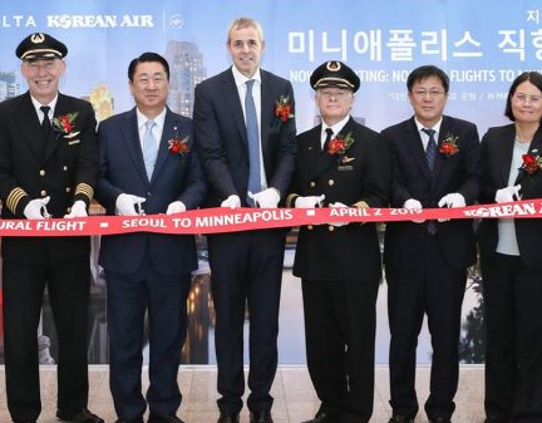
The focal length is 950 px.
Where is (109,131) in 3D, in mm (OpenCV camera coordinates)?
(-754, -376, 4419)

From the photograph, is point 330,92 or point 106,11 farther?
point 106,11

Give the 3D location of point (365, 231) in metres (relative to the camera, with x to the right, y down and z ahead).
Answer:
(0.43, 0.09, 4.28)

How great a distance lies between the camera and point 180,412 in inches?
190

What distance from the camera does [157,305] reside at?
14.3 ft

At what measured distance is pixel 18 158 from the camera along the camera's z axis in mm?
4288

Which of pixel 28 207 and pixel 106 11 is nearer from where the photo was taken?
pixel 28 207

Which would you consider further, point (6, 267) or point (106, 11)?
point (106, 11)

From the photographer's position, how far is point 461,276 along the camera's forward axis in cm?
436

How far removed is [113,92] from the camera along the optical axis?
18.7 feet

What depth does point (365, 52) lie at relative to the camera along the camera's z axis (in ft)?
18.7

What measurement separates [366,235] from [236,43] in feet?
3.47

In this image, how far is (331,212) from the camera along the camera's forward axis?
4.19 metres

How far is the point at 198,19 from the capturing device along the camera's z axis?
5671 mm

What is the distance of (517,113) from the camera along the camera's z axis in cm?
436

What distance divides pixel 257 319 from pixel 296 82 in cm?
186

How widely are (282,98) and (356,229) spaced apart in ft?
2.33

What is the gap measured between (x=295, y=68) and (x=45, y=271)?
213 cm

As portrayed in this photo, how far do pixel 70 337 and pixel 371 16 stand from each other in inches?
105

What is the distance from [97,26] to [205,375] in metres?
2.19

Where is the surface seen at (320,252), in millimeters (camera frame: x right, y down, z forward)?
(222, 185, 4260)
